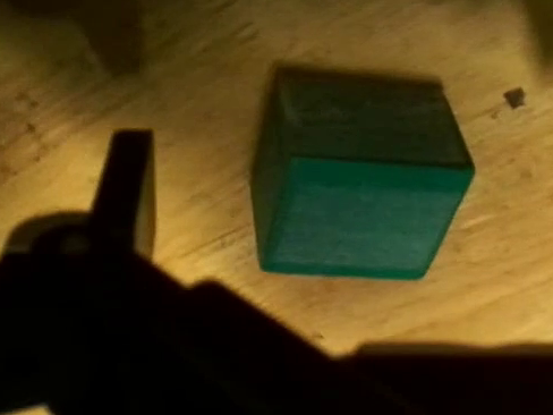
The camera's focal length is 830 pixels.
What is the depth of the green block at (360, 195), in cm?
18.0
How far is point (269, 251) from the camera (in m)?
0.179
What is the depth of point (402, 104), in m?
0.179
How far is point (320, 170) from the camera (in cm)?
16.4
